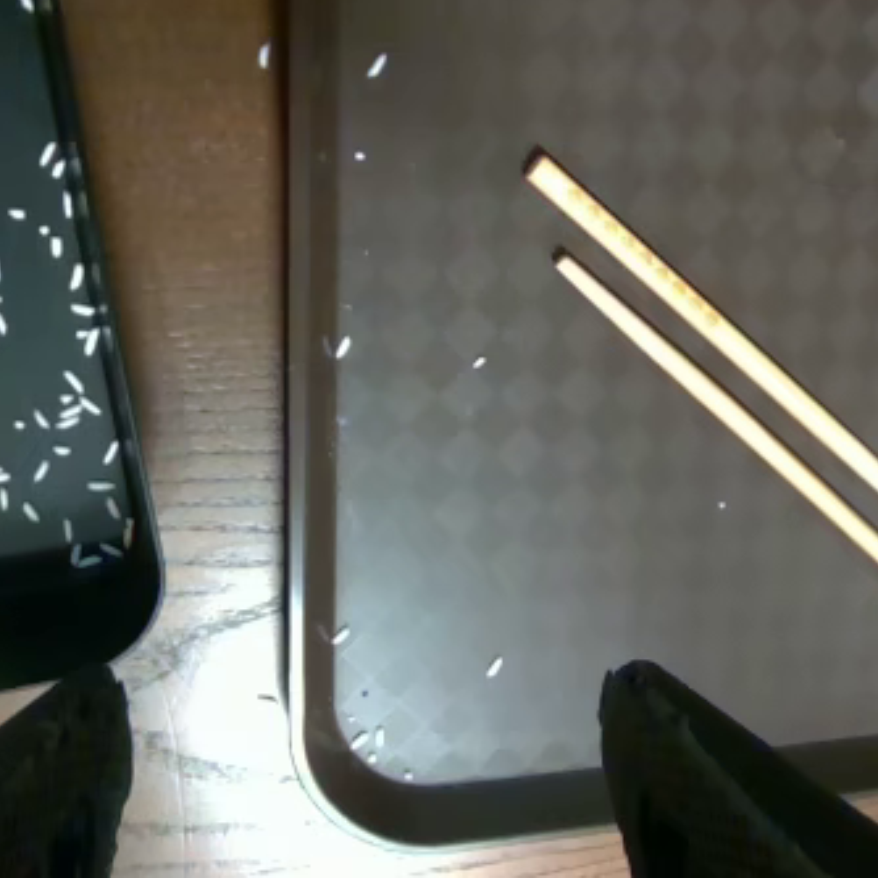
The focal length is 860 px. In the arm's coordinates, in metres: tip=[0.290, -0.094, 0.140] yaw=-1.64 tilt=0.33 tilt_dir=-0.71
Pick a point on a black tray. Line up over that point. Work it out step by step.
Black tray: pixel (868, 111)
Where the gripper would land: (247, 425)
Error right in the picture ≈ 0.188 m
Error up in the picture ≈ 0.092 m
Picture right, in the arm's axes = (cos(yaw), sin(yaw)) = (cos(-1.64), sin(-1.64)) = (-0.069, -0.998)
Picture up, in the arm's axes = (-sin(yaw), cos(yaw)) = (0.998, -0.069)
Move = error right * picture right + error up * picture up = 0.188 * (-0.069, -0.998) + 0.092 * (0.998, -0.069) = (0.079, -0.194) m
Goal = tip + move = (0.290, -0.094) + (0.079, -0.194) = (0.369, -0.288) m
Length of the move = sqrt(0.079^2 + (-0.194)^2) = 0.209 m
Lined up before moving (within 0.02 m)? 0.209 >= 0.02, so no
